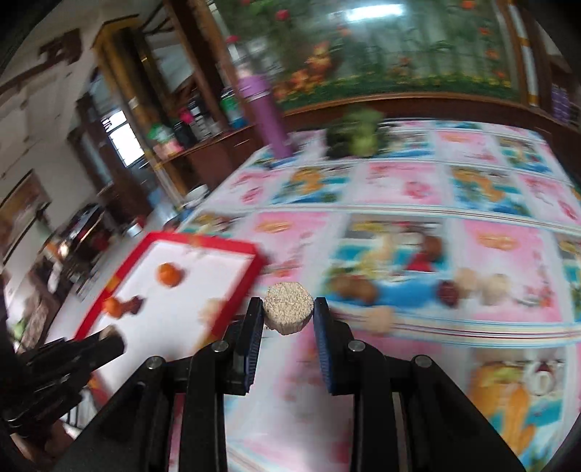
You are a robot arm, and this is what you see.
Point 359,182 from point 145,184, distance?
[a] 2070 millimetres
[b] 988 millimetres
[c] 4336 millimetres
[c]
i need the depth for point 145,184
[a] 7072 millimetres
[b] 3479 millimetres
[b]
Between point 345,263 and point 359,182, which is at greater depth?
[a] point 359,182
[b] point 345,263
[a]
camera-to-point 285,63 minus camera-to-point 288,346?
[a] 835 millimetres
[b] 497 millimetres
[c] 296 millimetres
[a]
